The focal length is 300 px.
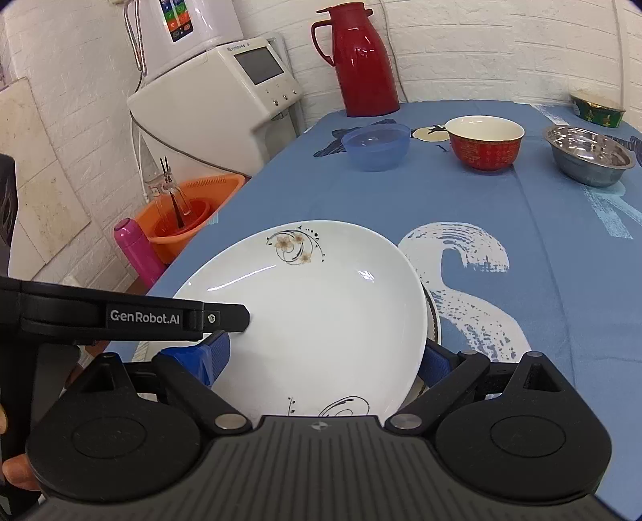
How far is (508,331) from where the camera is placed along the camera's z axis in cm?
17.2

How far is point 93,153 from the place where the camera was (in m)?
0.664

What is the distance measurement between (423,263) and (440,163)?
20.6cm

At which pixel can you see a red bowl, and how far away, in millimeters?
(484,142), 284 millimeters

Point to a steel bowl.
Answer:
(588, 158)

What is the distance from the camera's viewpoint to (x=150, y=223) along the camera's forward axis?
73.6 centimetres

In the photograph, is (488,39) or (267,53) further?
(267,53)

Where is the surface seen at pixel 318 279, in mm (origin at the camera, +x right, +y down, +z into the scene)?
(-1, 10, 172)

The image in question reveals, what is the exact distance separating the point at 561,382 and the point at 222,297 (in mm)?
179

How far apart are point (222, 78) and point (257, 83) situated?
0.082m

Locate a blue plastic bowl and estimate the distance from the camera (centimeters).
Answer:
(375,146), 36.5 centimeters

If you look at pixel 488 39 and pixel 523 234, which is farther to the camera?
pixel 488 39

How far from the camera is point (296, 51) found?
2.226ft

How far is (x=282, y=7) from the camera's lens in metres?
0.587

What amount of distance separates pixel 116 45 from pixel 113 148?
1.269 feet

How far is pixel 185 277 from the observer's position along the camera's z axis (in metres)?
0.324

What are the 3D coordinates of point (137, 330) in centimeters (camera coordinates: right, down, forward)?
(-7.1, 2.7, 9.9)

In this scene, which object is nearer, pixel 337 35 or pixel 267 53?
pixel 337 35

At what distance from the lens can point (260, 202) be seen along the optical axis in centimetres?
41.6

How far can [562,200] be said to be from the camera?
0.822 feet
